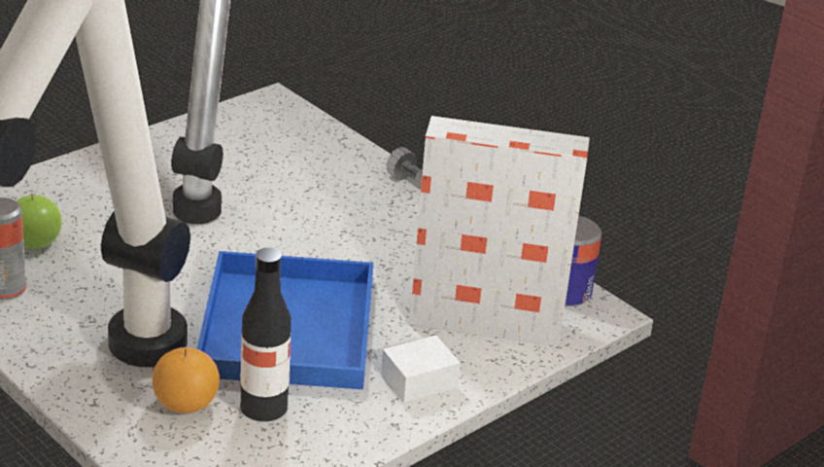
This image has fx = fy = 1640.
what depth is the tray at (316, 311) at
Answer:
~2.25 metres.
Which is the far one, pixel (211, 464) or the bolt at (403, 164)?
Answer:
The bolt at (403, 164).
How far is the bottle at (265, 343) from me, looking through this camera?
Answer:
~1.98 metres.
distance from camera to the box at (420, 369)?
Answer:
~2.09 metres.
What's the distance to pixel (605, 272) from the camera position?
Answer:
~3.83 metres.
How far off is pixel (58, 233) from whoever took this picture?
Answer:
~2.32 metres.
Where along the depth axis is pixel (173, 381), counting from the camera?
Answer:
~2.00 metres.
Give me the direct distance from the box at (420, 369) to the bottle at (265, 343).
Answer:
~0.22 metres.
